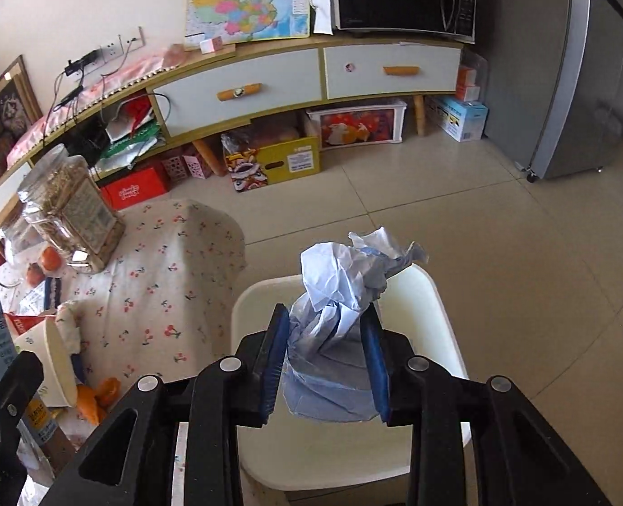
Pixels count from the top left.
How far from the camera would you say the white bin located at x=430, y=310 is (centimetres)?
27.5 cm.

How much distance separates the camera from the surface at x=354, y=161 (centimetres)?
87.0 cm.

What distance is there between the sideboard located at x=280, y=81 and the white bin located at x=430, y=310 (centimetres)?
69.4 cm.

What distance is there between the surface at x=354, y=161 and the crumpled blue-white paper wad located at x=344, y=310 (centimetres)?
84.6 cm.

The sideboard located at x=280, y=81 is how far from the camera (centimetres)?
66.1 cm.

Roughly how far is the surface at x=397, y=159 from the surface at x=446, y=237 in the actual scene (centimetres)?
35.3 cm.

Not the pixel distance, the real one: how far is the surface at x=229, y=294 from the surface at x=399, y=88 (centimetres)?
77.9 cm.

